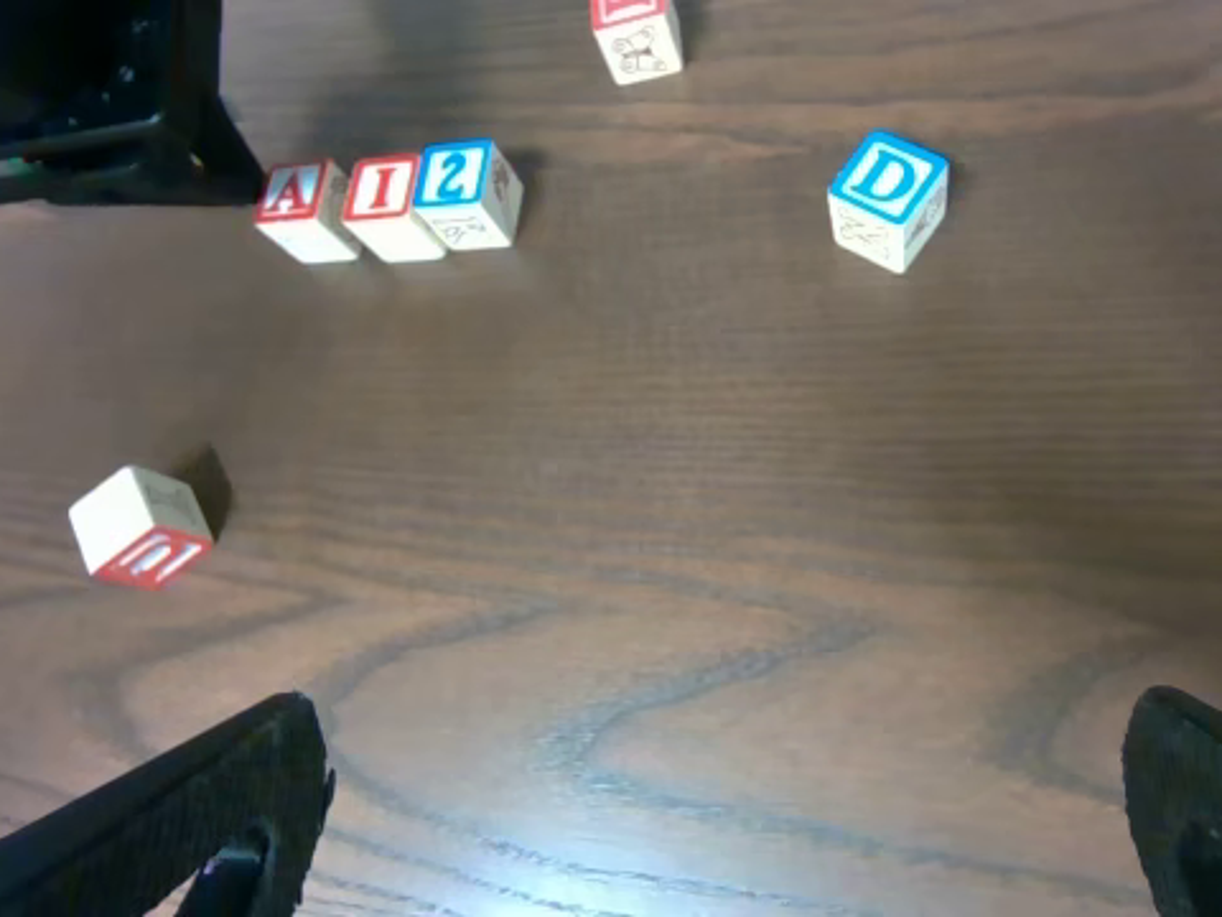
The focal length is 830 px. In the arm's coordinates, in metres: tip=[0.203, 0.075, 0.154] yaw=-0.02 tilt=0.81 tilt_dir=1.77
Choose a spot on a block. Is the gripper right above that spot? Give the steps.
Block: at (887, 192)
Where the gripper would land: (840, 762)
Error right in the image ≈ 0.027 m
Error up in the image ≈ 0.176 m
Image right, in the arm's axes = (cos(yaw), sin(yaw)) = (cos(-0.02), sin(-0.02)) = (1.000, -0.020)
Image up, in the arm's axes = (-sin(yaw), cos(yaw)) = (0.020, 1.000)
Move = error right × image right + error up × image up = 0.027 × (1.000, -0.020) + 0.176 × (0.020, 1.000) = (0.031, 0.175) m
New position = tip + move = (0.203, 0.075) + (0.031, 0.175) = (0.234, 0.250) m
Distance to move = √(0.031² + 0.175²) = 0.178 m
Lined up (within 0.02 m)? 0.178 ≥ 0.02, so no
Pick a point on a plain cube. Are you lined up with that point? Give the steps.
Plain cube: at (637, 54)
Where the gripper would land: (840, 762)
Error right in the image ≈ -0.066 m
Error up in the image ≈ 0.271 m
Image right, in the arm's axes = (cos(yaw), sin(yaw)) = (cos(-0.02), sin(-0.02)) = (1.000, -0.020)
Image up, in the arm's axes = (-sin(yaw), cos(yaw)) = (0.020, 1.000)
Move = error right × image right + error up × image up = -0.066 × (1.000, -0.020) + 0.271 × (0.020, 1.000) = (-0.061, 0.272) m
New position = tip + move = (0.203, 0.075) + (-0.061, 0.272) = (0.142, 0.347) m
Distance to move = √((-0.061)² + 0.272²) = 0.279 m
Lined up (within 0.02 m)? 0.279 ≥ 0.02, so no
